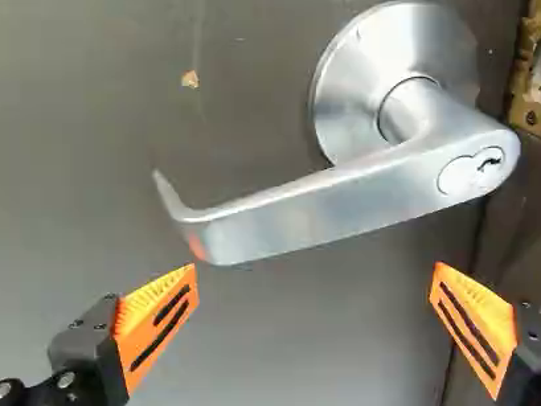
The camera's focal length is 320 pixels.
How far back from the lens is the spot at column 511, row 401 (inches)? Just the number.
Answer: 4.2
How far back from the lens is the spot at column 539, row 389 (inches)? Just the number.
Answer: 3.8
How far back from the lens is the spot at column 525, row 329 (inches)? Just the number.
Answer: 4.2
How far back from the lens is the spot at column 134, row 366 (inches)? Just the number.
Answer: 5.3
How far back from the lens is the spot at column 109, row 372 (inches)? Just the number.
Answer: 4.7
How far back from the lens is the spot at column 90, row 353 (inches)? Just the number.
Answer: 4.6
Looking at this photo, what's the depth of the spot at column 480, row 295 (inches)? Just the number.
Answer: 5.3
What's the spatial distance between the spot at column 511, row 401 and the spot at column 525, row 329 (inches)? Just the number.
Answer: 1.0
